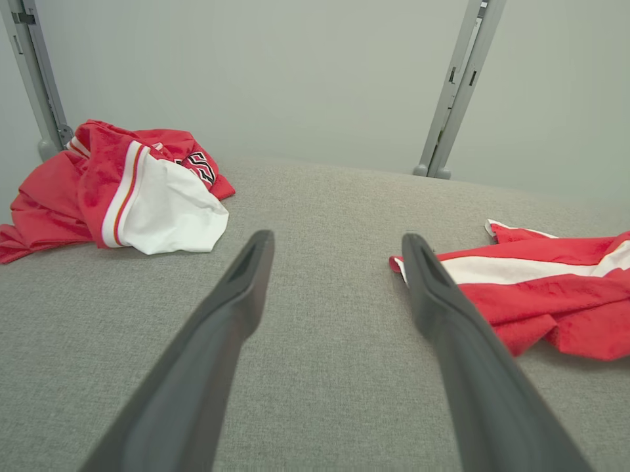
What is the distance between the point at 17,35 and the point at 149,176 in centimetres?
67.1

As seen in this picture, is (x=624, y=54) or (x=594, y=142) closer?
(x=624, y=54)

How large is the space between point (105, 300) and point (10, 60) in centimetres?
67.3

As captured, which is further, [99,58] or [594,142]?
[594,142]

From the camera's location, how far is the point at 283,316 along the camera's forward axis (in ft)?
0.889

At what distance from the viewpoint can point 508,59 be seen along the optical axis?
72.4 cm

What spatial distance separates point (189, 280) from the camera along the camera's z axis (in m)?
0.291

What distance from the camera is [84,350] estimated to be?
9.31 inches

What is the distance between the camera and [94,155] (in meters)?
0.294

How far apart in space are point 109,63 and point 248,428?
88.6cm

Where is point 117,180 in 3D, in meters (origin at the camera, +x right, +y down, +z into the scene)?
(-0.186, -0.053, 0.305)

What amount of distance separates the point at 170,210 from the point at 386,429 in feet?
0.916

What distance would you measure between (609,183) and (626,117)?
20.3 centimetres

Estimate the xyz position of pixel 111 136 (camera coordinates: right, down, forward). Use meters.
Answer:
(-0.191, -0.094, 0.301)

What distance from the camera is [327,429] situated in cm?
21.5

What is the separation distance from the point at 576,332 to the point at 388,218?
0.706 feet

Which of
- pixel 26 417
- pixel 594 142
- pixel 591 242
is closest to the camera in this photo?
pixel 26 417

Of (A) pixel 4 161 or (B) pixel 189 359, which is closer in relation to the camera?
(B) pixel 189 359

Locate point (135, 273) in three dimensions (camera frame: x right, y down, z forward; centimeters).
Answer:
(-16.1, 3.4, 29.2)

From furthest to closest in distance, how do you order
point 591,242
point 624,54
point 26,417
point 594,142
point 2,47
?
point 594,142 > point 624,54 > point 2,47 > point 591,242 > point 26,417

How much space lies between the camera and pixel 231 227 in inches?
13.87

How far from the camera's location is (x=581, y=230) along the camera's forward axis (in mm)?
431

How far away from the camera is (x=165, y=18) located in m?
0.696
